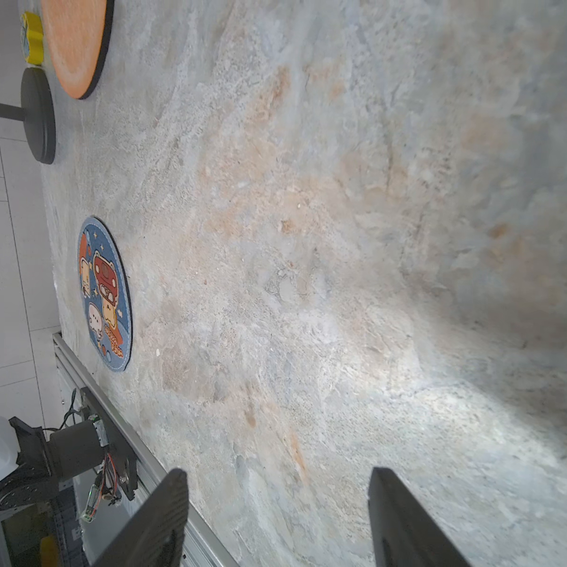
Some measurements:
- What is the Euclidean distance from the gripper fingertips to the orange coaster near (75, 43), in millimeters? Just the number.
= 431
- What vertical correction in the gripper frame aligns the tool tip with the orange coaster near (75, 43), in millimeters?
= 159 up
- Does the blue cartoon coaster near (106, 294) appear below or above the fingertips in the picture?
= above
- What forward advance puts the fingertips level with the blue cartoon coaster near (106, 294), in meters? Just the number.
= 0.289
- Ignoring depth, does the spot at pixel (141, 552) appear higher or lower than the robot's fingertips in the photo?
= lower
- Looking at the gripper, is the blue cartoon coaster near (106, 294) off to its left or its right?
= left
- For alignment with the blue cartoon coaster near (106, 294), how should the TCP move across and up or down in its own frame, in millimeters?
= 218 left, 86 down
